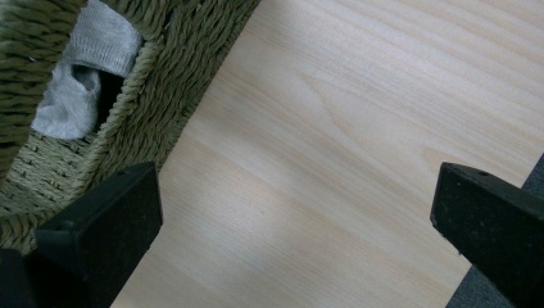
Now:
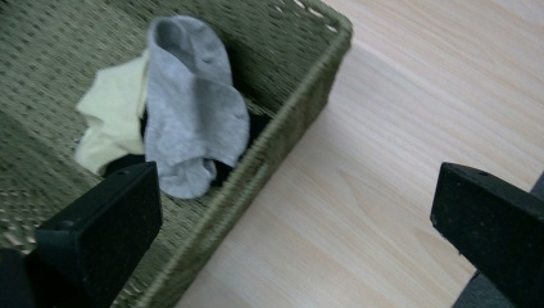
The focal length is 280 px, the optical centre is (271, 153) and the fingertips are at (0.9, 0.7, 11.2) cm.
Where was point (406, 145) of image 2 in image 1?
[399, 22]
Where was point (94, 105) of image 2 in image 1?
out of view
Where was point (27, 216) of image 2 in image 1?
out of view
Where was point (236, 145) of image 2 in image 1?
[126, 41]
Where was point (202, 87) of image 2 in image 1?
out of view
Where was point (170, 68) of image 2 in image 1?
out of view
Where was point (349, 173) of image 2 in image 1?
[316, 77]
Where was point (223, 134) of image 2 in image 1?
[105, 27]
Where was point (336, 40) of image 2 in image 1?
out of view
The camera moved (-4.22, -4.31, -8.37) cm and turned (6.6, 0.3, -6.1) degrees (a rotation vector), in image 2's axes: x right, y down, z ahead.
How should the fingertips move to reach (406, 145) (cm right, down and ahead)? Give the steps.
Match in image 1: (399, 22)
Lens distortion: small
Corrected for the turn = (399, 22) rotated by (-6.6, -0.3, 6.1) degrees = (403, 73)
Shift in y = 73 - 145 = -72 px
Pixels from centre = 73 - 153 = -80 px
Depth = (focal length * move down - pixels from centre * move ahead) / shift = (280 * (-4.31) - (-80) * (-8.37)) / (-72) = (-1206.8 - 669.6) / (-72) = -1876.4 / (-72) = 26.1 cm
Right of the camera = (x - centre x) * depth / focal length = (406 - 271) * 26.1 / 280 = 12.6 cm
Down from the camera = (y - centre y) * depth / focal length = (145 - 153) * 26.1 / 280 = -0.7 cm
Offset = (right, down, depth) - fingertips = (12.6, -0.7, 26.1) - (0.9, 0.7, 11.2) = (11.7, -1.4, 14.9) cm
Between the fingers? no
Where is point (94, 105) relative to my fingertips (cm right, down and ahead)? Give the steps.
Match in image 1: out of view, so can't triangulate
Depth by eye ~ 26.1 cm
Right of the camera ~ -16.7 cm
Down from the camera ~ -4.5 cm
Offset = (right, down, depth) - fingertips = (-16.7, -4.5, 26.1) - (0.9, 0.7, 11.2) = (-17.6, -5.2, 14.9) cm
Between the fingers? no
